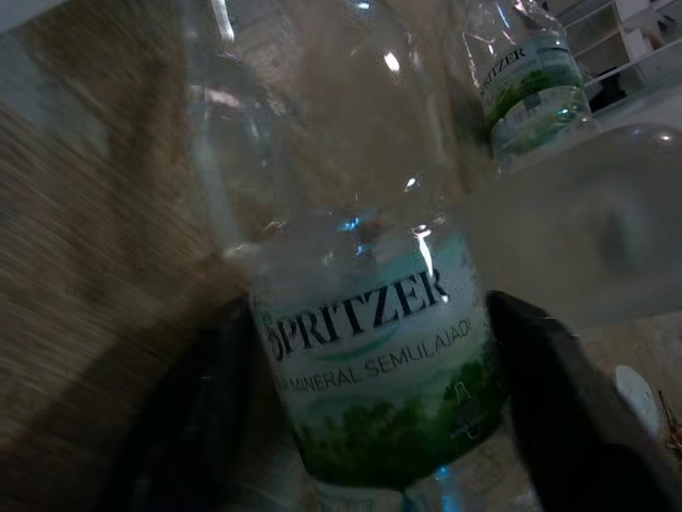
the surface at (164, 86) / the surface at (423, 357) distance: 0.098 meters
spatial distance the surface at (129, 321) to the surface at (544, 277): 0.122 meters
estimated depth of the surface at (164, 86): 0.118 meters
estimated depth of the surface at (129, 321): 0.099 meters
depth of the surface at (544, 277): 0.141 meters
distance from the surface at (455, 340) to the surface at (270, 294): 0.038 meters
